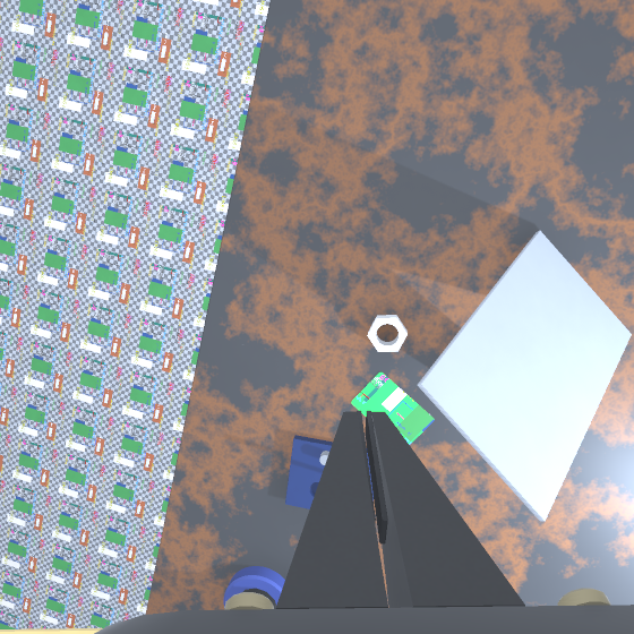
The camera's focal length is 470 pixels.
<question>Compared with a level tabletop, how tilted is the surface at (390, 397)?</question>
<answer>about 0°</answer>
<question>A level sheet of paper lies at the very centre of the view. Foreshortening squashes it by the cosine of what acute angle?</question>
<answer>about 13°</answer>
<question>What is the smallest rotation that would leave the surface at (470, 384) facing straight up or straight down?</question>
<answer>about 44°</answer>
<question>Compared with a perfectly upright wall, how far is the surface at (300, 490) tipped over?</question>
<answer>about 90°</answer>
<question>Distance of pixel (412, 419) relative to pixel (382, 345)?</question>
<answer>about 10.2 cm</answer>
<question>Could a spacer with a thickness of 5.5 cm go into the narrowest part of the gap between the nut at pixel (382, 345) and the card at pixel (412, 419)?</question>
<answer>no</answer>
